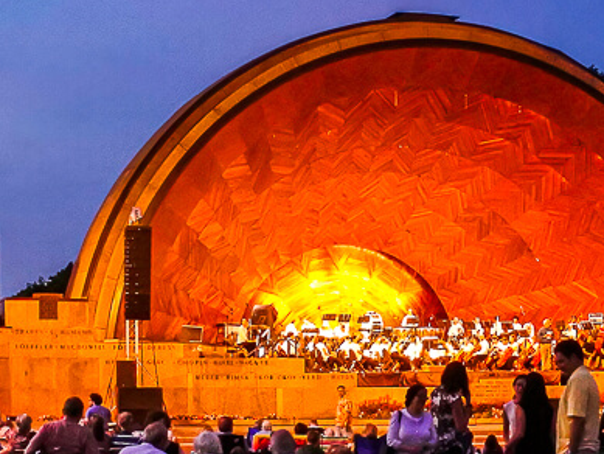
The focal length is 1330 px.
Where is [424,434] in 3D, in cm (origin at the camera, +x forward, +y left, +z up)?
(913, -85, -144)

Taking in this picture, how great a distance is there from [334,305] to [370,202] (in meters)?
2.60

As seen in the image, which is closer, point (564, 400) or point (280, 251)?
point (564, 400)

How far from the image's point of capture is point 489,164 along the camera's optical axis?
96.3 ft

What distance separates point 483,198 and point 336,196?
3459 mm

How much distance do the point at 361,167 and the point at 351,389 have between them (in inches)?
283

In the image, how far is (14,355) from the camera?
23.1 metres

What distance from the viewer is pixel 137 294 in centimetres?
2267

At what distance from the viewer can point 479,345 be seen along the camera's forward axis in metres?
26.4

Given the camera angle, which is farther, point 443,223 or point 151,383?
point 443,223

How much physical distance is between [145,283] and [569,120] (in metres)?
10.5

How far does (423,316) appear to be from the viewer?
3039cm

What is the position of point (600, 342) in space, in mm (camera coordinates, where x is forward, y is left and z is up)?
(26257, -5982, -2318)

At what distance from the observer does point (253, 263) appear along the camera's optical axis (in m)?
28.4

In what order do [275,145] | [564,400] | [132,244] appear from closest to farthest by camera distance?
[564,400], [132,244], [275,145]

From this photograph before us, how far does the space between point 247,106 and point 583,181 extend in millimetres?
8001

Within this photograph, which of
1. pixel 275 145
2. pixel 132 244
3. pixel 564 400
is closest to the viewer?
pixel 564 400

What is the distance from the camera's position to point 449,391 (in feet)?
31.1

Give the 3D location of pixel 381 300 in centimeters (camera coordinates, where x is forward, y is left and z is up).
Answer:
(3058, -183, -170)

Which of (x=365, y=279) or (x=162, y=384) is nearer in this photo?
(x=162, y=384)

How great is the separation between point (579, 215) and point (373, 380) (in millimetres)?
8120

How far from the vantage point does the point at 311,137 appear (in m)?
27.6

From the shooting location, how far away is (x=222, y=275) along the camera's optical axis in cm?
2776
